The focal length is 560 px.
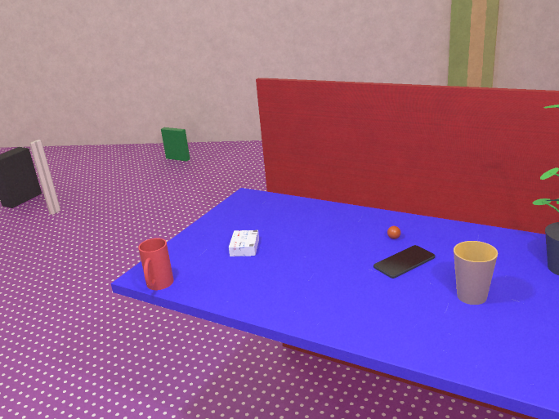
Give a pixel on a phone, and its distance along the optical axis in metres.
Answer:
(404, 261), 1.357 metres

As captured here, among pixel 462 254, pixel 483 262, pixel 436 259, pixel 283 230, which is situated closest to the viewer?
pixel 483 262

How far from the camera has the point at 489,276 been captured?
116.6 centimetres

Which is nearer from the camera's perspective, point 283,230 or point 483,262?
point 483,262

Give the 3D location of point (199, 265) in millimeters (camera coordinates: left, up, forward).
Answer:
(206, -144, 1434)

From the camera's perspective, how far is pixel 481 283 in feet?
3.83

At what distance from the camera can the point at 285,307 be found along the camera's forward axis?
1245mm

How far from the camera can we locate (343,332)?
1153 millimetres

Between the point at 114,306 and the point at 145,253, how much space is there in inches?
60.62

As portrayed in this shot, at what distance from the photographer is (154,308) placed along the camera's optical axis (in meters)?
2.68

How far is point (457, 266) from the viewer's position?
1180 millimetres

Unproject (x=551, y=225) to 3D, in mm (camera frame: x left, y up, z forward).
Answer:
(-621, -37, 1284)

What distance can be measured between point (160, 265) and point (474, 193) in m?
0.94

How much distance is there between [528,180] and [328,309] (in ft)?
2.46

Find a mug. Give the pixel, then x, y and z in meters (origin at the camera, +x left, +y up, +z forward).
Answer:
[156,264], at (0.290, -0.129, 1.318)

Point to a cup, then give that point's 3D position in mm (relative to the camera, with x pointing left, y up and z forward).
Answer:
[474, 272], at (-399, -129, 1153)

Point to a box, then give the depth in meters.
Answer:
(243, 242), 1.462 meters

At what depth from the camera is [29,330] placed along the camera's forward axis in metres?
2.60

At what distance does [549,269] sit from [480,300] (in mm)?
223

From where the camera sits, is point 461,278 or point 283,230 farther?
point 283,230

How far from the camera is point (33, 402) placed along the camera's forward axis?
2.18m
